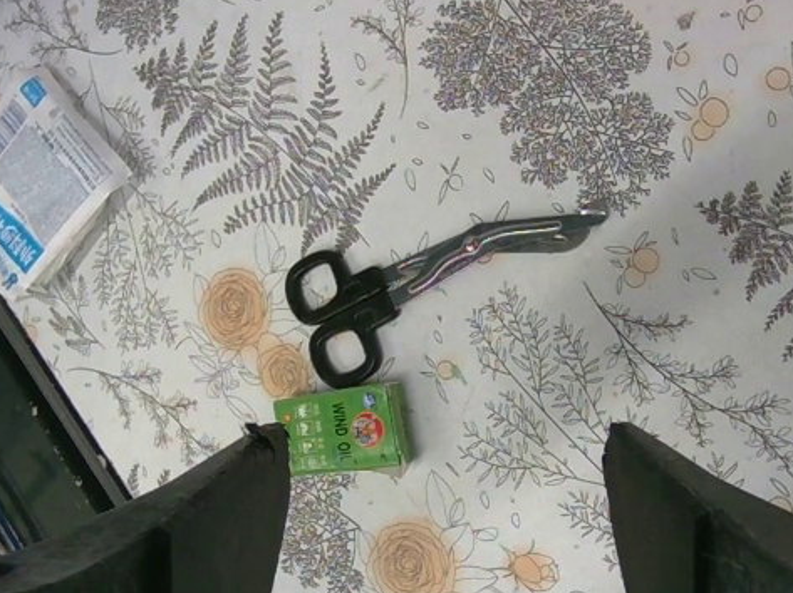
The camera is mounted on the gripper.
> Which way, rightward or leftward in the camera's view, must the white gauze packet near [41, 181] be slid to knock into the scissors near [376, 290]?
rightward
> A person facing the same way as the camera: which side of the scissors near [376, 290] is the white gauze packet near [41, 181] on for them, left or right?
left
